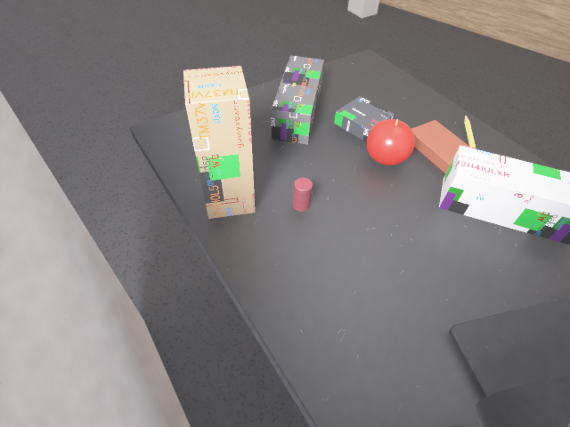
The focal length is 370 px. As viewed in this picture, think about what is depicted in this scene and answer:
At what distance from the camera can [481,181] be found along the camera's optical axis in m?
0.536

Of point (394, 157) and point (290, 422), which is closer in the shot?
point (394, 157)

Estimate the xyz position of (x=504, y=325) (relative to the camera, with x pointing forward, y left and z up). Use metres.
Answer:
(0.465, -0.272, -0.139)

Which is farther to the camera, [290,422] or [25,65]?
[25,65]

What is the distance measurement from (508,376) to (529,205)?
0.805ft

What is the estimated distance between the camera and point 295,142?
2.271ft

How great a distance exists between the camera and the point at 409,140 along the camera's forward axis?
2.008ft

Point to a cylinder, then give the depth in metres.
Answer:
(302, 194), 0.556 metres

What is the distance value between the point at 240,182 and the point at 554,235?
18.51 inches

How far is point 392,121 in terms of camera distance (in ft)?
2.051

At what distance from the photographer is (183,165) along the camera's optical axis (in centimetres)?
64.7

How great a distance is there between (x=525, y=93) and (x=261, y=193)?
215.3 cm

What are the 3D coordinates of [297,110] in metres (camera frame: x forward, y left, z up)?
(0.647, -0.022, 0.178)

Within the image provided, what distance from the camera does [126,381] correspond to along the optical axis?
1.488ft

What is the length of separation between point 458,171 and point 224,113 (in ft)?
1.136

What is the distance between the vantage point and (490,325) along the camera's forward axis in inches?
18.27

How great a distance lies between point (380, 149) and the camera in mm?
618

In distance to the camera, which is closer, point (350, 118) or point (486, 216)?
point (486, 216)

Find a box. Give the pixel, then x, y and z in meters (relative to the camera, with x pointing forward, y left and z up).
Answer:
(297, 100), at (0.666, -0.021, 0.200)
